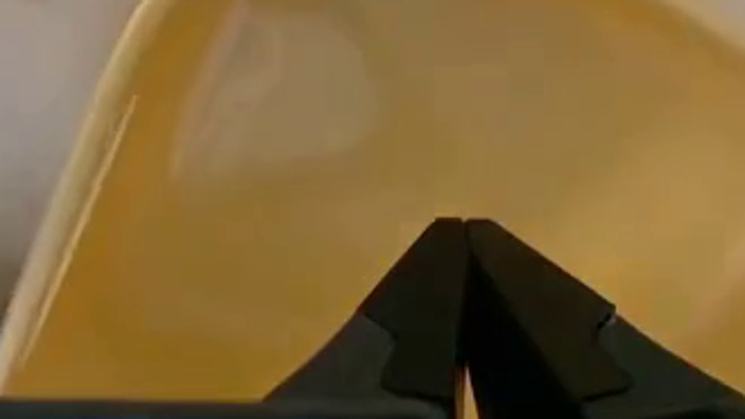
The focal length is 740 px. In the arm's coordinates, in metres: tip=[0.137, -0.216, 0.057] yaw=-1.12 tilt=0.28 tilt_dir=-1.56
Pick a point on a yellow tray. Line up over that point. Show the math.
Yellow tray: pixel (352, 103)
Where the gripper would land: (370, 77)
Offset right in the image ≈ -0.004 m
Offset up in the image ≈ -0.007 m
Image right, in the arm's axes = (cos(yaw), sin(yaw)) = (cos(-1.12), sin(-1.12)) = (0.436, -0.900)
Image up, in the arm's axes = (-sin(yaw), cos(yaw)) = (0.900, 0.436)
Move = offset right * image right + offset up * image up = -0.004 * (0.436, -0.900) + (-0.007) * (0.900, 0.436) = (-0.008, 0.001) m
New position = tip + move = (0.137, -0.216) + (-0.008, 0.001) = (0.129, -0.215) m
Length of the move = sqrt((-0.008)^2 + 0.001^2) = 0.008 m
Lined up already (within 0.02 m)? 0.008 < 0.02, so yes
